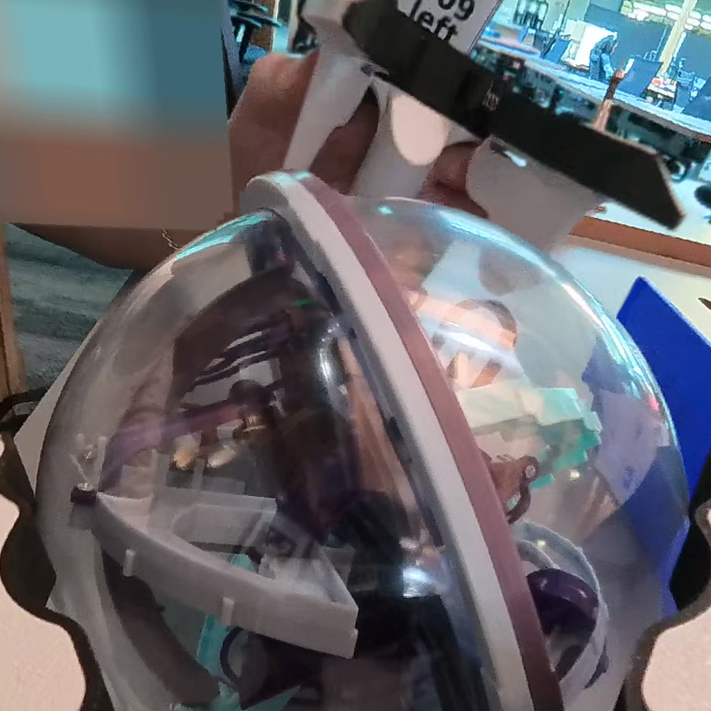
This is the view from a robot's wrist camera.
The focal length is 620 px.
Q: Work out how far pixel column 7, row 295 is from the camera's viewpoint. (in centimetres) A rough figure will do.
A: 101 cm
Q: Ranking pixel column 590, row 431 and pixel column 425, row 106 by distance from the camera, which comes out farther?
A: pixel column 425, row 106
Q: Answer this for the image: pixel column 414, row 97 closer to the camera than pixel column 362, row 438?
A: nope
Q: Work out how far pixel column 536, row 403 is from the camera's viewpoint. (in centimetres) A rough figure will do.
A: 12 cm
